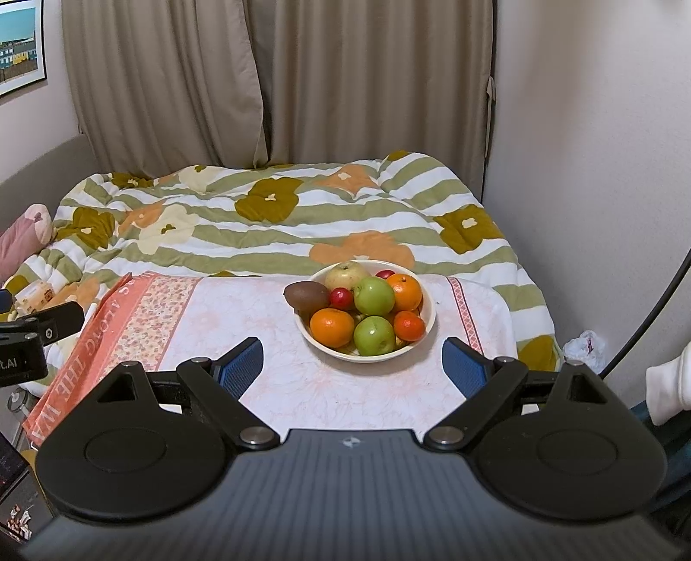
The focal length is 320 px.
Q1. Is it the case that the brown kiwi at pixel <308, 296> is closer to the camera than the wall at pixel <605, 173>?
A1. yes

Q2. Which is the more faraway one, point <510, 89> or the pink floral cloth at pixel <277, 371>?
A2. point <510, 89>

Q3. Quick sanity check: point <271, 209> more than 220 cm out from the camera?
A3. no

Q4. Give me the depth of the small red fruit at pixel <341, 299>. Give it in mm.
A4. 421 mm

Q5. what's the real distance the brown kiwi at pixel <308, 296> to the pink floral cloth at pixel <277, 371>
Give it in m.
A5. 0.109 m

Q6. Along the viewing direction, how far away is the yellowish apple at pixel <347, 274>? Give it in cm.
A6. 45.2 cm

